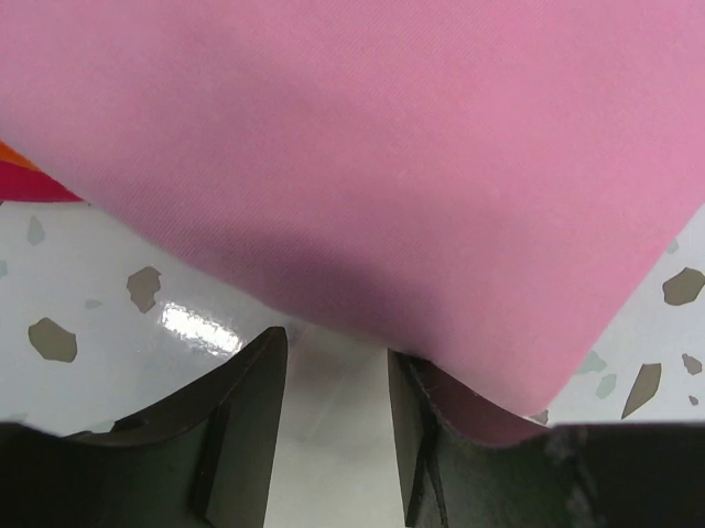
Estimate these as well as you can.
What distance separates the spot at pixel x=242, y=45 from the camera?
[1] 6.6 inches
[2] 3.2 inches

2

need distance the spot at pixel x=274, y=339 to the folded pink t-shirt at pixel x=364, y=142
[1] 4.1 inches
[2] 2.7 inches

2

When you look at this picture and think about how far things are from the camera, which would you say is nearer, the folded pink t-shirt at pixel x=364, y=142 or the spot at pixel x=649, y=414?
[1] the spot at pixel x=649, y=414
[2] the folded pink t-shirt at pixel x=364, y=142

2

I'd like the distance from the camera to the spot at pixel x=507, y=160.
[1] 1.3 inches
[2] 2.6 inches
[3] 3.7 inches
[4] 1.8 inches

3

